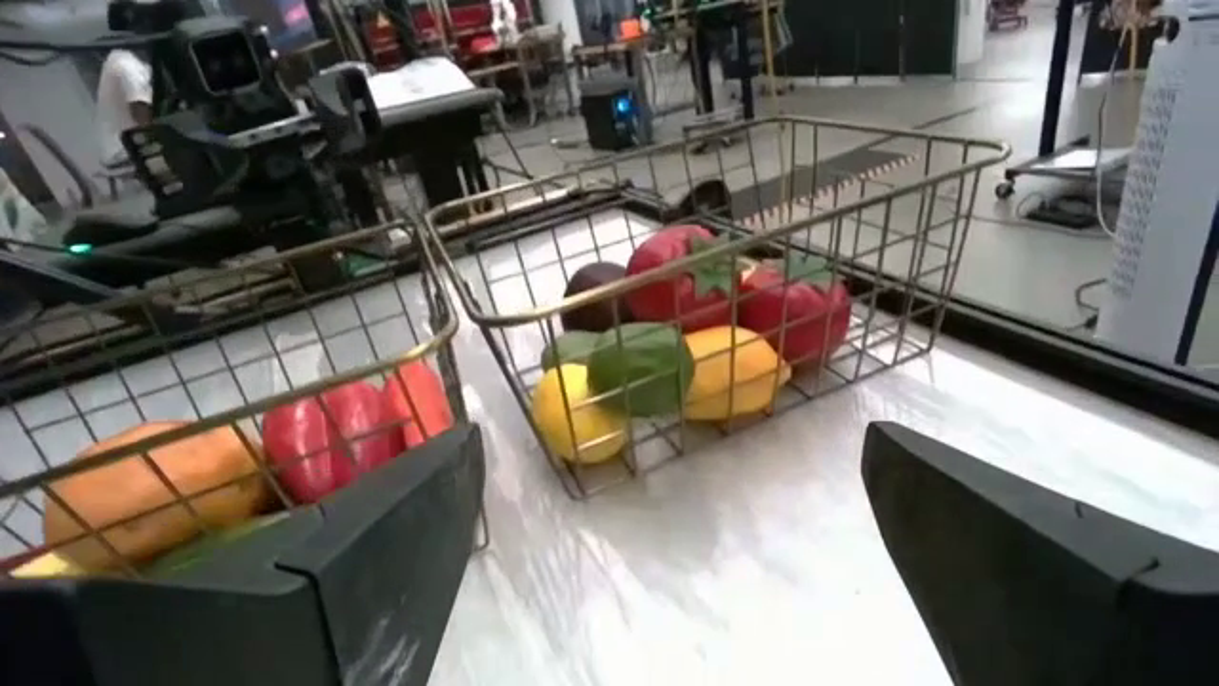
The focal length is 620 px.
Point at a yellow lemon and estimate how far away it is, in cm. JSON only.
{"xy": [591, 437], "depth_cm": 32.8}
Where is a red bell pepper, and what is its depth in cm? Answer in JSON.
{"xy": [814, 317], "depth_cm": 35.2}
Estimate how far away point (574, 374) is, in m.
0.338
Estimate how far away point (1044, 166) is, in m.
3.240
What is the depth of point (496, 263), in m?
0.724
